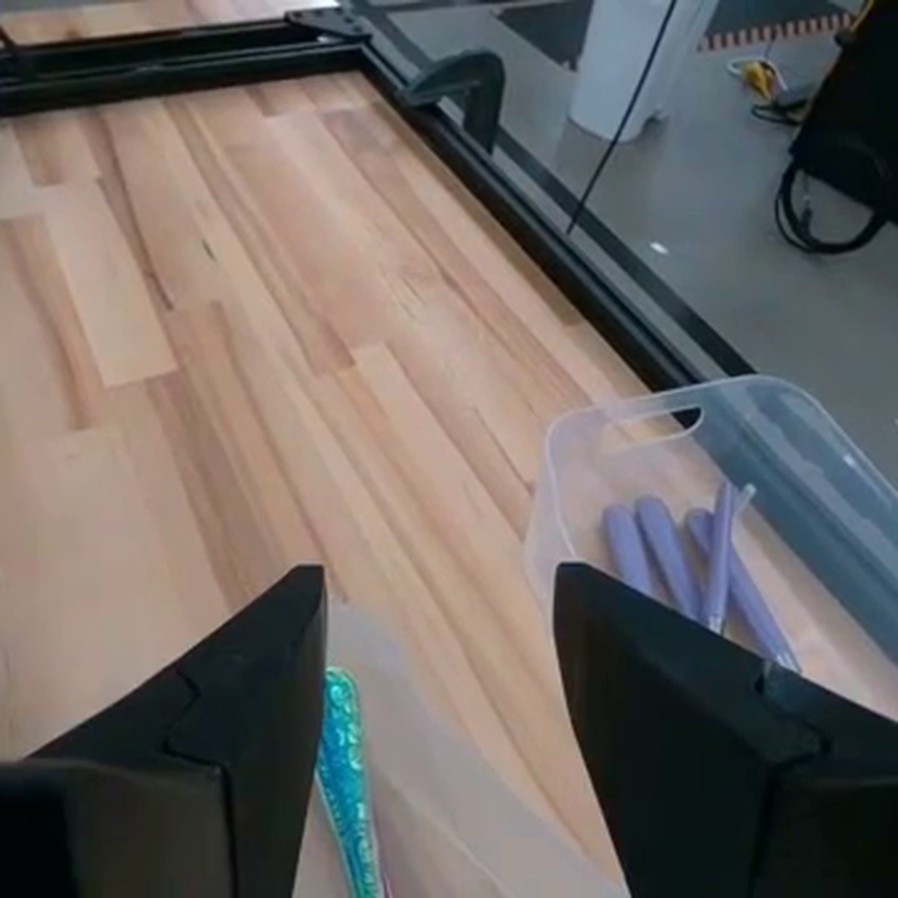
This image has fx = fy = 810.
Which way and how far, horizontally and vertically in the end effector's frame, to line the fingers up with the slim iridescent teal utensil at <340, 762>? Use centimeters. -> Move the gripper 2.3 cm to the left and 14.3 cm down.
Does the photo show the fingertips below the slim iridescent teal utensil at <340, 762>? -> No.
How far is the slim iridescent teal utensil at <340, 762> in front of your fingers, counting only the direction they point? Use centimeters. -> I'd say 13.1 cm.
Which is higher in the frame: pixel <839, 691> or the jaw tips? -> In the frame, the jaw tips appear higher than pixel <839, 691>.
